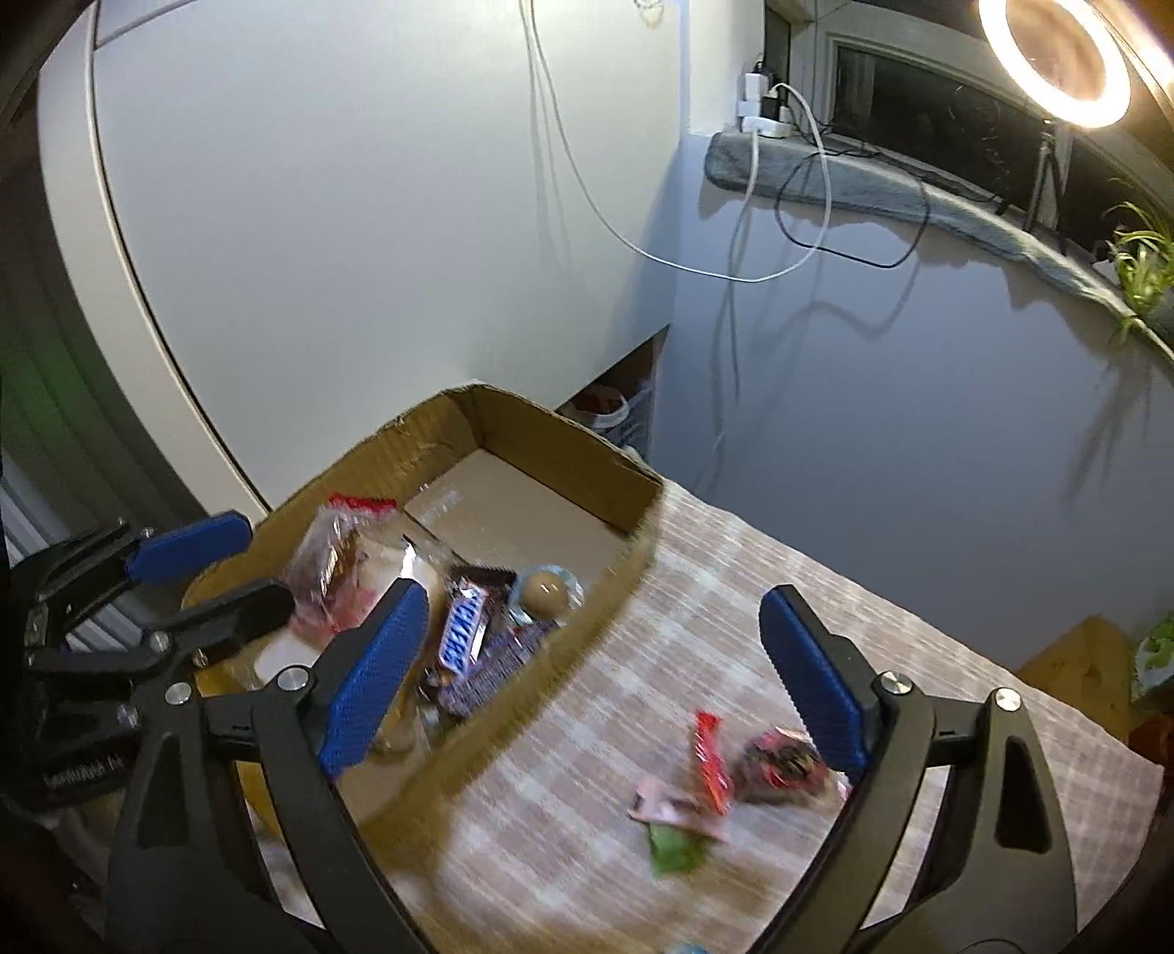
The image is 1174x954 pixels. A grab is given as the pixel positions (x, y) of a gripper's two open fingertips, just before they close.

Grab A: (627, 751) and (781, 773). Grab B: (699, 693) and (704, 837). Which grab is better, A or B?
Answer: B

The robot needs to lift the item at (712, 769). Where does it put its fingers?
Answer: [[696, 704], [718, 826]]

